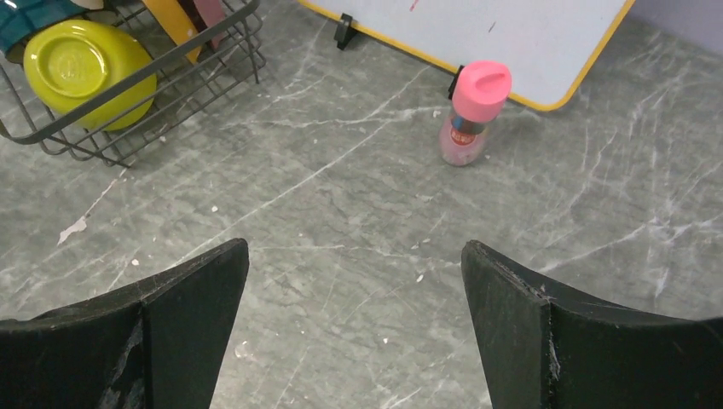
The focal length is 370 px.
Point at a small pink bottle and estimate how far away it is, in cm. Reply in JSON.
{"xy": [482, 89], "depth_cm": 28.8}
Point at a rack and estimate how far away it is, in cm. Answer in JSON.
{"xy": [197, 83], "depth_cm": 44.7}
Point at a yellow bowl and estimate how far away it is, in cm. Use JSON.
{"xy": [83, 54], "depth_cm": 35.0}
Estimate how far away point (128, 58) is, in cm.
36.8
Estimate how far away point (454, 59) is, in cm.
40.9
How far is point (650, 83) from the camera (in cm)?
43.2
